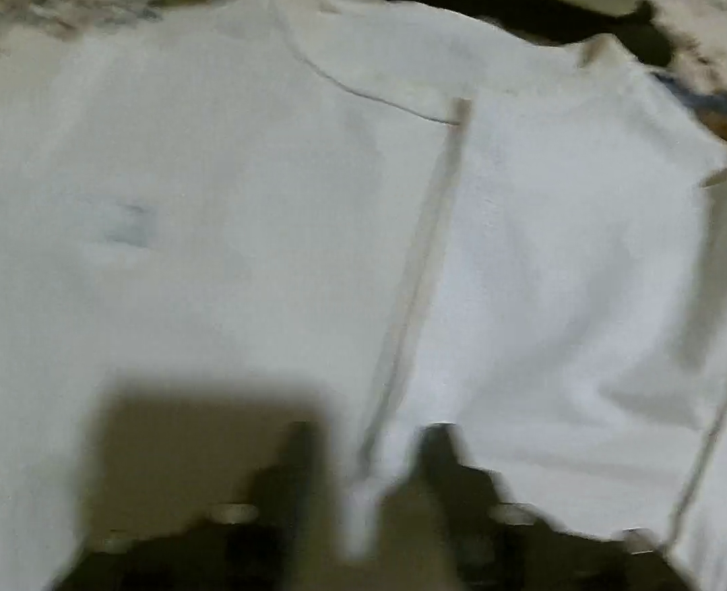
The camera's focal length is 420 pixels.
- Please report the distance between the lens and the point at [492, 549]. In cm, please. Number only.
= 6.5
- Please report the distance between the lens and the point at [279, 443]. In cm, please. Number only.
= 11.0
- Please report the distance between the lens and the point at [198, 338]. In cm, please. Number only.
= 12.3
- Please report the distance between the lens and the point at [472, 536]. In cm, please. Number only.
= 7.1
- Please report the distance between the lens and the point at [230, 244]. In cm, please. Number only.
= 12.9
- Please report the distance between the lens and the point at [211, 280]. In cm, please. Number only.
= 12.7
